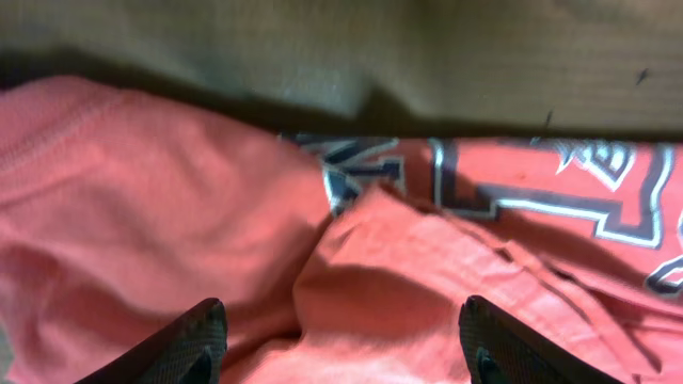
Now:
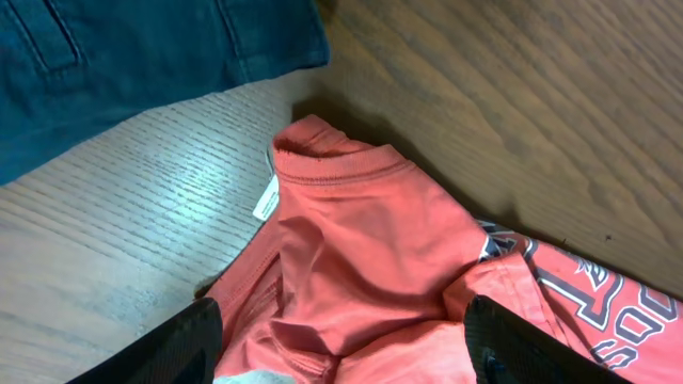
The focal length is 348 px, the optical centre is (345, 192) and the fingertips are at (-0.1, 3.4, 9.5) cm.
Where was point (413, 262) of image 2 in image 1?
[205, 258]
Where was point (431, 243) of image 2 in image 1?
[228, 216]
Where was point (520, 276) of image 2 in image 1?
[405, 223]
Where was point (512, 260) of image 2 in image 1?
[372, 203]
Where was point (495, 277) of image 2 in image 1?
[371, 236]
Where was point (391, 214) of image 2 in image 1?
[121, 195]
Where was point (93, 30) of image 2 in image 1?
out of view
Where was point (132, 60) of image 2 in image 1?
out of view
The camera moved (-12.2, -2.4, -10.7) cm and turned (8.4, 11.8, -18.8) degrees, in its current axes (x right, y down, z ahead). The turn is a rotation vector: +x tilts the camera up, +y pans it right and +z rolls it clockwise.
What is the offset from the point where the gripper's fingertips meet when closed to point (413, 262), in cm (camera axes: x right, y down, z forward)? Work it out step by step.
Match in image 1: (205, 258)
Lens distortion: small
Corrected for the turn = (205, 258) rotated by (-8.4, -11.8, 18.8) degrees = (82, 253)
Disparity in x = 82 − 413 = -331 px
Pixels from centre = 82 − 345 = -263 px
Depth = (focal length × move right − pixels from centre × move ahead) / disparity = (348 × (-12.2) − (-263) × (-10.7)) / (-331) = (-4245.6 − 2814.1) / (-331) = -7059.7 / (-331) = 21.3 cm
Right of the camera = (x − centre x) × depth / focal length = (413 − 345) × 21.3 / 348 = 4.2 cm
Down from the camera = (y − centre y) × depth / focal length = (262 − 192) × 21.3 / 348 = 4.3 cm
Offset = (right, down, depth) − fingertips = (4.2, 4.3, 21.3) − (-0.1, 3.4, 9.5) = (4.3, 0.9, 11.8) cm
If I closed now, would that point be between the fingertips? no
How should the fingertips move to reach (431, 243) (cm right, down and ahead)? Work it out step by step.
Match in image 1: (228, 216)
Lens distortion: small
Corrected for the turn = (228, 216) rotated by (-8.4, -11.8, 18.8) degrees = (129, 216)
Disparity in x = 129 − 431 = -302 px
Pixels from centre = 129 − 345 = -216 px
Depth = (focal length × move right − pixels from centre × move ahead) / disparity = (348 × (-12.2) − (-216) × (-10.7)) / (-302) = (-4245.6 − 2311.2) / (-302) = -6556.8 / (-302) = 21.7 cm
Right of the camera = (x − centre x) × depth / focal length = (431 − 345) × 21.7 / 348 = 5.4 cm
Down from the camera = (y − centre y) × depth / focal length = (243 − 192) × 21.7 / 348 = 3.2 cm
Offset = (right, down, depth) − fingertips = (5.4, 3.2, 21.7) − (-0.1, 3.4, 9.5) = (5.5, -0.2, 12.2) cm
If I closed now, would that point be between the fingertips? no
